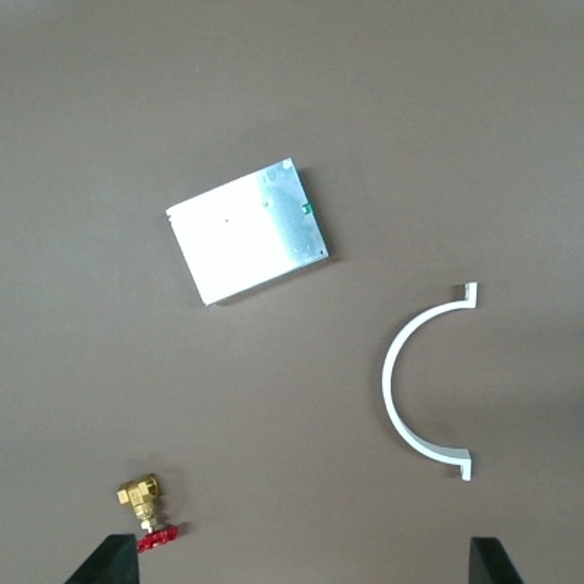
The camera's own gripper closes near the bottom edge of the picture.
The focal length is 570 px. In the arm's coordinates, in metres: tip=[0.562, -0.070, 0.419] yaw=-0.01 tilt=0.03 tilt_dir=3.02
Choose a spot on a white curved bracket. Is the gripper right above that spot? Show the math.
White curved bracket: at (455, 456)
Where the gripper would land: (343, 379)
Gap right in the image ≈ 0.112 m
Gap up in the image ≈ -0.079 m
Image right, in the arm's axes = (cos(yaw), sin(yaw)) = (cos(-0.01), sin(-0.01)) = (1.000, -0.010)
Image up, in the arm's axes = (-sin(yaw), cos(yaw)) = (0.010, 1.000)
Move = gap right × image right + gap up × image up = 0.112 × (1.000, -0.010) + (-0.079) × (0.010, 1.000) = (0.111, -0.080) m
Target = tip + move = (0.562, -0.070) + (0.111, -0.080) = (0.673, -0.150) m
Length of the move = √(0.111² + (-0.080)²) = 0.137 m
Lined up (within 0.02 m)? 0.137 ≥ 0.02, so no
